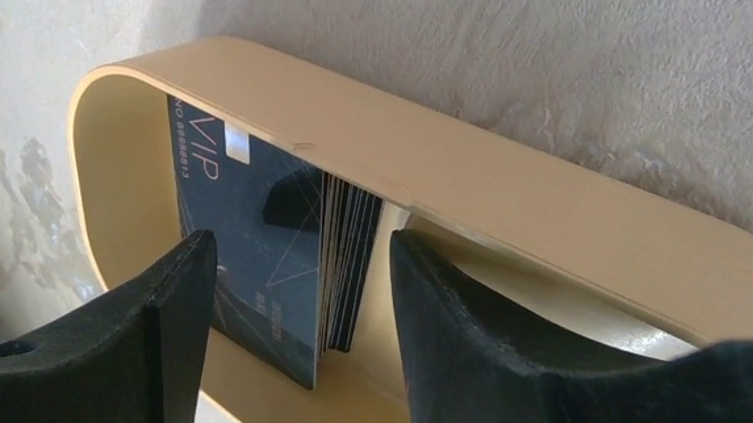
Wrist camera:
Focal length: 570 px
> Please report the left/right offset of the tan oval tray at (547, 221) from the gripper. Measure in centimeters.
right: 4.1 centimeters
